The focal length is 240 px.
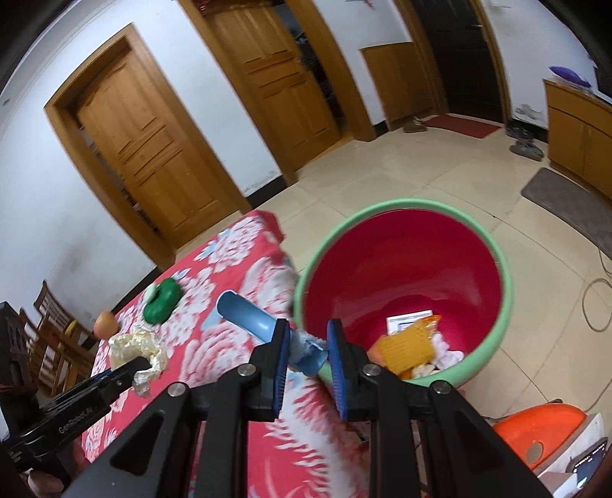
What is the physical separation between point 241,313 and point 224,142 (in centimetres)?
175.3

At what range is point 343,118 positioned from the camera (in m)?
2.243

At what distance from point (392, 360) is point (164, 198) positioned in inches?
84.91

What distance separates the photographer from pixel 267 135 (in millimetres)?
1597

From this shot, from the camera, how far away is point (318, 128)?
81.27 inches

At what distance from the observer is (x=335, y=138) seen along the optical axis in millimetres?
2185

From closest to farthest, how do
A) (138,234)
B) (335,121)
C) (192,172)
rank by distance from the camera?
(138,234) → (192,172) → (335,121)

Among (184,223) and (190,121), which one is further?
(184,223)

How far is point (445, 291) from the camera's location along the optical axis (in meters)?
0.335

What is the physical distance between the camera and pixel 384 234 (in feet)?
1.044

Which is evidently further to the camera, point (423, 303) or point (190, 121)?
point (190, 121)

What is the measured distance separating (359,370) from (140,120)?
2.211 m

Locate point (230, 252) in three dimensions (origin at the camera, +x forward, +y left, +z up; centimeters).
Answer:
(38.1, 12.8, 2.3)

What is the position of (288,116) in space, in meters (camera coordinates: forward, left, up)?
(1.838, 0.164, 1.368)

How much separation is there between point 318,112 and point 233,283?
229.2 centimetres

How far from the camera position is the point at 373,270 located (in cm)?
35.0

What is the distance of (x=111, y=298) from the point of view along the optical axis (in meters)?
1.698
